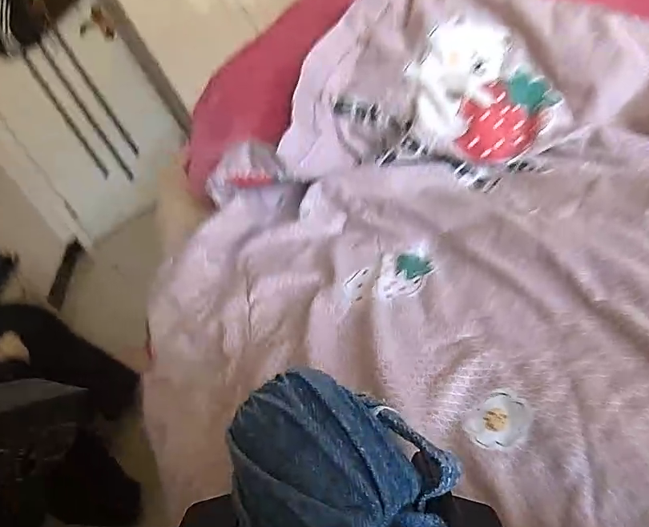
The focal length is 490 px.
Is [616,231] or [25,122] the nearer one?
[616,231]

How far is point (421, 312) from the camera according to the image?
312 mm

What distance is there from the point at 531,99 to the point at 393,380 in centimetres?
29.9

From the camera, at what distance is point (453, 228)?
361 mm

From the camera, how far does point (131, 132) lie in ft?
7.842

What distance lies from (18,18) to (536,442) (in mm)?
2688

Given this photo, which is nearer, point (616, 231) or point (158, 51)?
point (616, 231)

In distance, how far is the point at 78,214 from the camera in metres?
2.510

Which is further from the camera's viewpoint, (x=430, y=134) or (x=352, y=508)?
(x=430, y=134)

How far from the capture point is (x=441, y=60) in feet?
1.406

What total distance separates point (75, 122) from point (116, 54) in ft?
1.360

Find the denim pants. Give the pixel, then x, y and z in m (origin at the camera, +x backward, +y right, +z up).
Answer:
(330, 475), at (-0.095, 0.001, -0.044)

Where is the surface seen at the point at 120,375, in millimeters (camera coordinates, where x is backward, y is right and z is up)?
(-1171, -529, -273)

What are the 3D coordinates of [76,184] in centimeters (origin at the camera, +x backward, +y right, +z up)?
(-243.4, -134.1, 47.3)

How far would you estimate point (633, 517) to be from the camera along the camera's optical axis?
0.155 metres

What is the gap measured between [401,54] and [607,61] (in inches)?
7.60

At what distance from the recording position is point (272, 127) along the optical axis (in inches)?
18.55

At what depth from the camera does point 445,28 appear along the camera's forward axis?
43.4 centimetres
